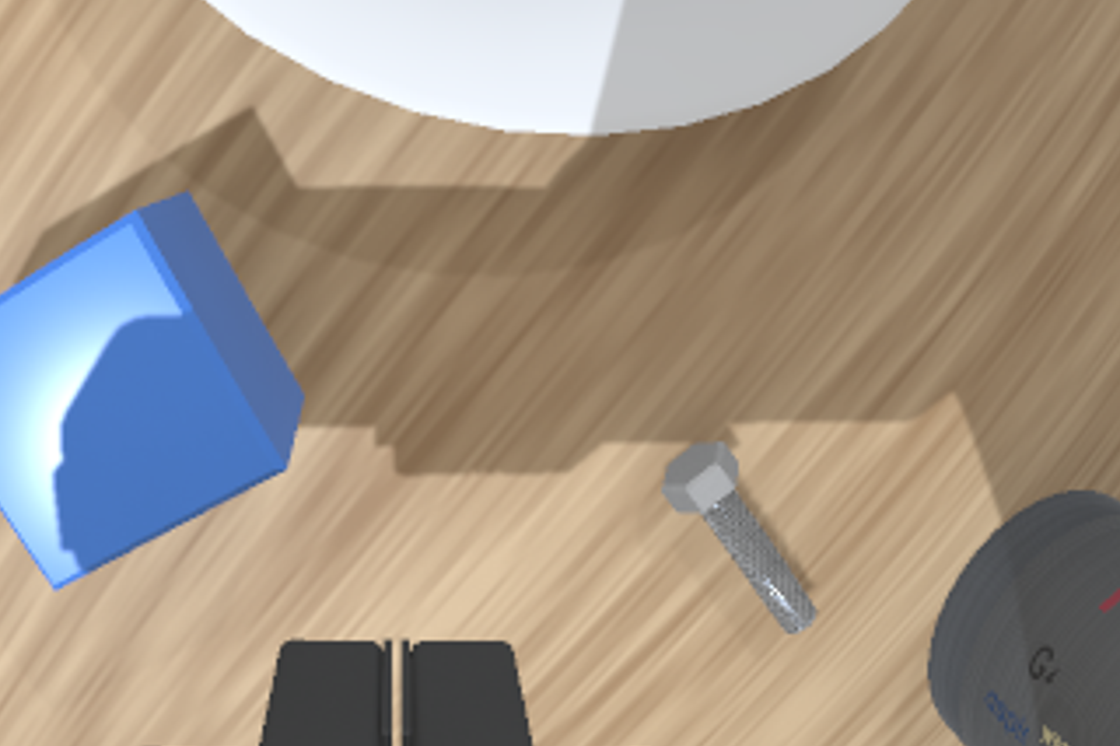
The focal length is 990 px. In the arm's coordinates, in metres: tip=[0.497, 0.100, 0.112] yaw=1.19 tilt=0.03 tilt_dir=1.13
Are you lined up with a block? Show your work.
Block: pixel (117, 390)
Where the gripper would land: (388, 523)
Offset right in the image ≈ -0.036 m
Offset up in the image ≈ 0.036 m
Image right, in the arm's axes = (cos(yaw), sin(yaw)) = (cos(1.19), sin(1.19)) = (0.372, 0.928)
Image up, in the arm's axes = (-sin(yaw), cos(yaw)) = (-0.928, 0.372)
Move = offset right × image right + offset up × image up = -0.036 × (0.372, 0.928) + 0.036 × (-0.928, 0.372) = (-0.047, -0.020) m
New position = tip + move = (0.497, 0.100) + (-0.047, -0.020) = (0.450, 0.080) m
Length of the move = √((-0.047)² + (-0.020)²) = 0.051 m
Lined up (within 0.02 m)? 0.051 ≥ 0.02, so no
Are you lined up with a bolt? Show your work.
Bolt: pixel (715, 495)
Where the gripper would land: (388, 523)
Offset right in the image ≈ 0.057 m
Offset up in the image ≈ 0.009 m
Image right, in the arm's axes = (cos(yaw), sin(yaw)) = (cos(1.19), sin(1.19)) = (0.372, 0.928)
Image up, in the arm's axes = (-sin(yaw), cos(yaw)) = (-0.928, 0.372)
Move = offset right × image right + offset up × image up = 0.057 × (0.372, 0.928) + 0.009 × (-0.928, 0.372) = (0.013, 0.056) m
New position = tip + move = (0.497, 0.100) + (0.013, 0.056) = (0.510, 0.156) m
Length of the move = √(0.013² + 0.056²) = 0.057 m
Lined up (within 0.02 m)? 0.057 ≥ 0.02, so no
